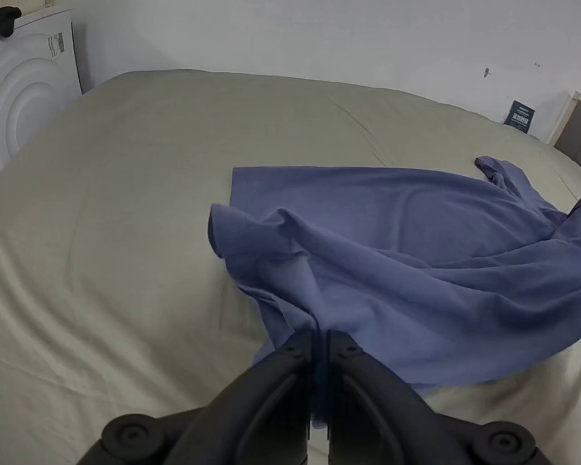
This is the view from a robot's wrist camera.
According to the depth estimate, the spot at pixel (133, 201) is 290 millimeters from the camera.
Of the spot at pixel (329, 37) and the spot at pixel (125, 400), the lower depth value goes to the spot at pixel (125, 400).
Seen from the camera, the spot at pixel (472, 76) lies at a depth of 723 millimeters.
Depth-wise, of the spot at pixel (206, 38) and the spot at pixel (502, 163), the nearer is the spot at pixel (502, 163).
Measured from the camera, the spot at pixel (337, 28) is 668 millimeters away.
